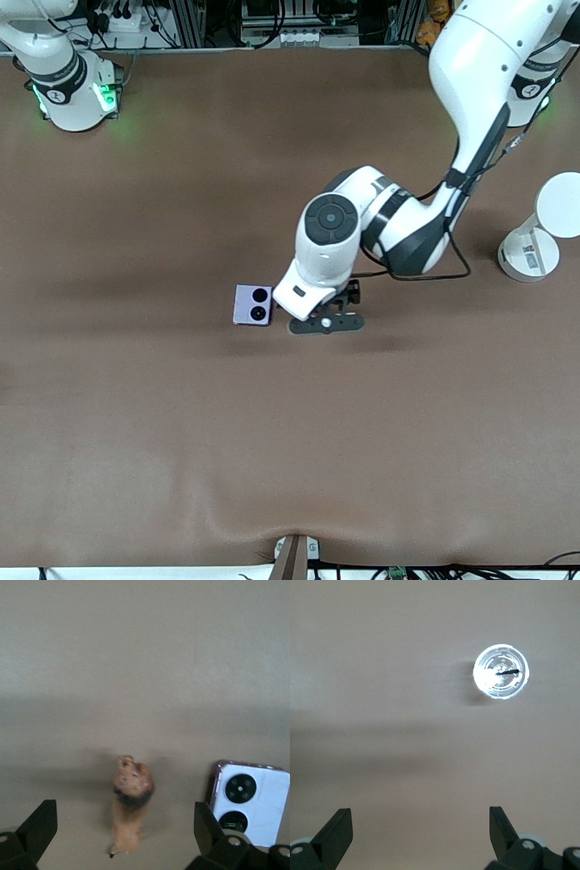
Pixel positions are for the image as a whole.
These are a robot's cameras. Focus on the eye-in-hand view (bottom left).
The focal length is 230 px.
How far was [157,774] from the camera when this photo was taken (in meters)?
0.24

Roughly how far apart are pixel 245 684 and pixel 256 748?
6.7 cm

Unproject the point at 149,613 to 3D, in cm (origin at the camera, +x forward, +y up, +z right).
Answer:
(22.0, 10.5, 0.4)

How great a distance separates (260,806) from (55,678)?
241 mm

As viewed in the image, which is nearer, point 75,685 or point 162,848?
point 75,685

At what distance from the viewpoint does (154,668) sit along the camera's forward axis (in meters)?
0.23

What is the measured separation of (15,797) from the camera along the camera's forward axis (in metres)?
0.24

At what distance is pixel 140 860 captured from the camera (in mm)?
257

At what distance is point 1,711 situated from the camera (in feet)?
0.74

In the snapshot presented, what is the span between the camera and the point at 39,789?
9.45 inches

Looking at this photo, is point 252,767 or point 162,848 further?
point 162,848

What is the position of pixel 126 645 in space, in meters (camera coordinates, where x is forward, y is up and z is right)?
(0.223, 0.076, -0.018)

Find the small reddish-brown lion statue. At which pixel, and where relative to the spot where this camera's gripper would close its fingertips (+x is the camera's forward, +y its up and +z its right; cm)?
(130, 806), offset (2.0, 0.0, 0.2)

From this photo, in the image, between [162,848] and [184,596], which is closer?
[184,596]

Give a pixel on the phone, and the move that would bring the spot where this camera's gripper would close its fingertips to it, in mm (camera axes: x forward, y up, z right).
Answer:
(250, 804), offset (72, -16, 120)

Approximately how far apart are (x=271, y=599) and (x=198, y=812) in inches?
8.27

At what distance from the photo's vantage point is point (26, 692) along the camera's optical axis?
0.740ft

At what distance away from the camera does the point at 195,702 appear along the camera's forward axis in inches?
9.22

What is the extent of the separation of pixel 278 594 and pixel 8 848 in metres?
0.28
